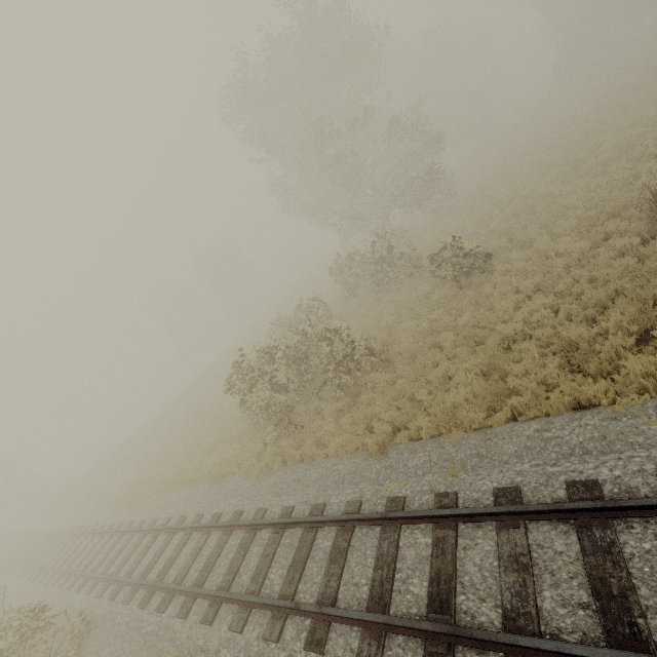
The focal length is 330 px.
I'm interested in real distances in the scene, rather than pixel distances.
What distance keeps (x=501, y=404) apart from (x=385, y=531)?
3.70 metres

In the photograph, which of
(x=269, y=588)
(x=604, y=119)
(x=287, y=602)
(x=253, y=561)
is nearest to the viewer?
(x=287, y=602)

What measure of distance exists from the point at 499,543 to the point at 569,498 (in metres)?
1.18

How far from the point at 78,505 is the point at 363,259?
986 inches

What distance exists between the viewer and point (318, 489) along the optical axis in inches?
326

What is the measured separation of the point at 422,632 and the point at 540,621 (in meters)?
1.49

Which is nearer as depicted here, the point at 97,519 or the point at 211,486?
the point at 211,486

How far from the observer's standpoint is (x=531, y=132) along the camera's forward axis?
94.8 feet

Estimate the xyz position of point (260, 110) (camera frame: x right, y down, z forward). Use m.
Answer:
(-4.58, -14.65, 22.06)

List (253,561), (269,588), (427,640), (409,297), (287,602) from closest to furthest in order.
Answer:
(427,640) < (287,602) < (269,588) < (253,561) < (409,297)

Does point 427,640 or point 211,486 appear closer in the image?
point 427,640

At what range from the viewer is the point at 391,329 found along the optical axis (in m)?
13.5

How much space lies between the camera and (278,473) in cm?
1008

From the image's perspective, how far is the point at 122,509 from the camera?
15539 millimetres

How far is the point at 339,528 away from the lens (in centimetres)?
670

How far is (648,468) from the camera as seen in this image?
444cm

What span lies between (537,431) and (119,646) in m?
11.0

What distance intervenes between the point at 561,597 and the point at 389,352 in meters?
8.87

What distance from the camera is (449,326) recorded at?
1127 centimetres

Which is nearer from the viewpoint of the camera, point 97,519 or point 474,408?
point 474,408

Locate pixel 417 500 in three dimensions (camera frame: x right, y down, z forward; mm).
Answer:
(1674, 3241, 6191)

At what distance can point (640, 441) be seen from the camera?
192 inches
